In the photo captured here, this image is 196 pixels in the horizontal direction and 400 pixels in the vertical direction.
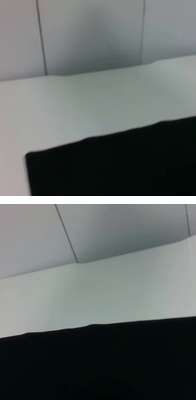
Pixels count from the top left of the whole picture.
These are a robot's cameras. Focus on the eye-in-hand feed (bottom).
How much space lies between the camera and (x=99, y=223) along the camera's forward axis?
2.556 ft

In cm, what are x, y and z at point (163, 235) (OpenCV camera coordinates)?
(20.1, -20.4, 76.8)

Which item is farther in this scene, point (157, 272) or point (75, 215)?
point (75, 215)

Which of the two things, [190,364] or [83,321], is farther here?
[83,321]

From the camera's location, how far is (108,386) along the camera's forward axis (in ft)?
1.238

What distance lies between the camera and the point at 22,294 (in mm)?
800

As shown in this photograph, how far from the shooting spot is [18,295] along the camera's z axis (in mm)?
799

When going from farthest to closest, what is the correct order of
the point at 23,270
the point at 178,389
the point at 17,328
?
the point at 23,270, the point at 17,328, the point at 178,389

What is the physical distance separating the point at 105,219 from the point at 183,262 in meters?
0.283

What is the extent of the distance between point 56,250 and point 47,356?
475mm

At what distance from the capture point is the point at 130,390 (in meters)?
0.359

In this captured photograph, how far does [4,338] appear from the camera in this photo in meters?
0.594

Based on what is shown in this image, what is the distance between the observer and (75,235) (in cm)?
81.7

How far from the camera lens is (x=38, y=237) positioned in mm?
845

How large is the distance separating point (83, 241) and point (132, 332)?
0.459 metres

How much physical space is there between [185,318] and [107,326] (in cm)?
15.0

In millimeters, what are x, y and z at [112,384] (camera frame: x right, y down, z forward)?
(22, 126, 378)
